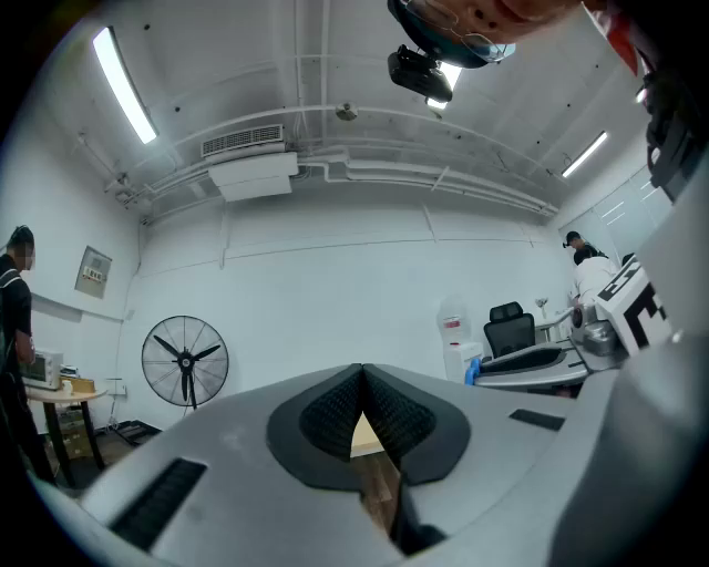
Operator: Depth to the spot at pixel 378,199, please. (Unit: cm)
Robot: Approximately 208.2cm
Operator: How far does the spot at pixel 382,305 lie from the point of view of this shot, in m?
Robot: Approximately 1.630m
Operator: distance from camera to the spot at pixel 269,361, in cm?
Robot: Approximately 133.0cm
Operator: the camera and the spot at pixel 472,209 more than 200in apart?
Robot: No
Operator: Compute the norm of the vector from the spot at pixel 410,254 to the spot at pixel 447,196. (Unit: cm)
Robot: Approximately 142.1cm
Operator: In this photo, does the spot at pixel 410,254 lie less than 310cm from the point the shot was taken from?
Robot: Yes
